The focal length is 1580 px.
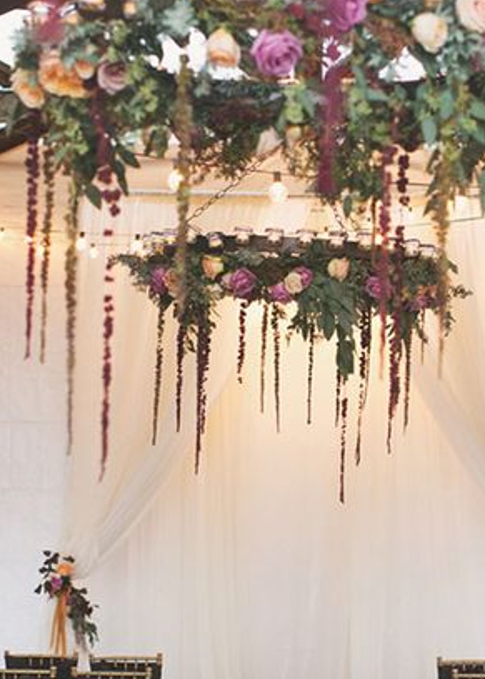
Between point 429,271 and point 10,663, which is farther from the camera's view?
point 10,663

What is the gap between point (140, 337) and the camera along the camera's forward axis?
1163cm

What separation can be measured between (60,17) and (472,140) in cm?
124

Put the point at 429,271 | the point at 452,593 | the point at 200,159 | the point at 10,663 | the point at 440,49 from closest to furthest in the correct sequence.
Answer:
1. the point at 440,49
2. the point at 200,159
3. the point at 429,271
4. the point at 10,663
5. the point at 452,593

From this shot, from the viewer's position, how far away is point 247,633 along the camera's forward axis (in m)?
11.8

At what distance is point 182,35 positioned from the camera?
4.59 metres

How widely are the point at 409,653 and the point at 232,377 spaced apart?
2.42 m

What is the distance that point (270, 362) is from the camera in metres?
12.0

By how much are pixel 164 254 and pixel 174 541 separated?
4.04 metres

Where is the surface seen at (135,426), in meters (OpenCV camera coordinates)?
(-0.78, 0.64, 11.63)

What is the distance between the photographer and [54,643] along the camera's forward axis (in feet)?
37.6

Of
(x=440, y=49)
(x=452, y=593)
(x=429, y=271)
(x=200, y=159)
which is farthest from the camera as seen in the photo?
(x=452, y=593)

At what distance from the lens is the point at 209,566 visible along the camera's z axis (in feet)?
38.6

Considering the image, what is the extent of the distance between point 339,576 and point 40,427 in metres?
2.53

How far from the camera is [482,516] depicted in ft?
38.4

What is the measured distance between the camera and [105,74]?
4.59m

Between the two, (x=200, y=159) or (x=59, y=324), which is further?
(x=59, y=324)

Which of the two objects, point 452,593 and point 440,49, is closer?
point 440,49

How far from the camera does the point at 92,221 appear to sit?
11.8 m

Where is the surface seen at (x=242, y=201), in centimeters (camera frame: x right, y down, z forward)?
(0, -103, 1177)

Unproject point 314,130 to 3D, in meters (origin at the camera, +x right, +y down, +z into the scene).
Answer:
(0.22, -0.63, 4.84)

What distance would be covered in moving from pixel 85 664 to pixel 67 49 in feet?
26.2

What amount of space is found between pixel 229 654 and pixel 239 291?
4351 millimetres
